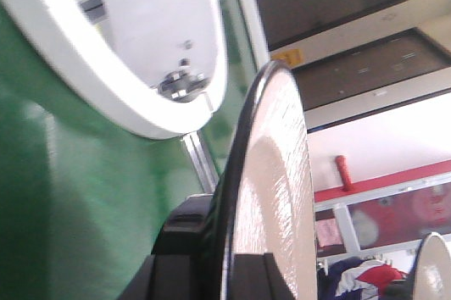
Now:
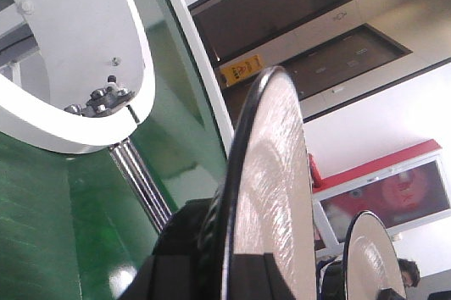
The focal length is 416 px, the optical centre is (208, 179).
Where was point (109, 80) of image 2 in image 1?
[183, 63]
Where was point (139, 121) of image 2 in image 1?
[213, 110]
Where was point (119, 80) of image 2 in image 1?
[193, 65]
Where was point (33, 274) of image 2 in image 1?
[117, 260]
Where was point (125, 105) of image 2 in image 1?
[201, 91]
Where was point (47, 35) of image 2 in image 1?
[118, 9]
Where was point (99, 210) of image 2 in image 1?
[171, 199]
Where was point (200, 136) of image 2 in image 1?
hidden
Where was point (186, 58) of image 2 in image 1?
[245, 47]
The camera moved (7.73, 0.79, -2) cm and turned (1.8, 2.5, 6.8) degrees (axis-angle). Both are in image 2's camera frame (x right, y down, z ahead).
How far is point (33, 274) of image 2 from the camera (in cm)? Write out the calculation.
Match in image 1: (117, 260)
Lens distortion: small
With the camera's turn undone = (117, 260) rotated by (-1.8, -2.5, -6.8) degrees = (108, 286)
Shift in x = 108 - 33 = 75 px
Pixels from centre = 108 - 208 = -100 px
Depth = (focal length * move right - pixels from centre * move ahead) / shift = (416 * 7.73 - (-100) * (-2)) / 75 = (3215.68 - 200) / 75 = 3015.68 / 75 = 40.2 cm
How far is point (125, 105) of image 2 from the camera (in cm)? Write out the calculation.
Match in image 1: (201, 91)
Lens distortion: small
With the camera's turn undone = (201, 91) rotated by (-1.8, -2.5, -6.8) degrees = (173, 107)
Shift in x = 173 - 125 = 48 px
Pixels from centre = 173 - 208 = -35 px
Depth = (focal length * move right - pixels from centre * move ahead) / shift = (416 * 7.73 - (-35) * (-2)) / 48 = (3215.68 - 70) / 48 = 3145.68 / 48 = 65.5 cm
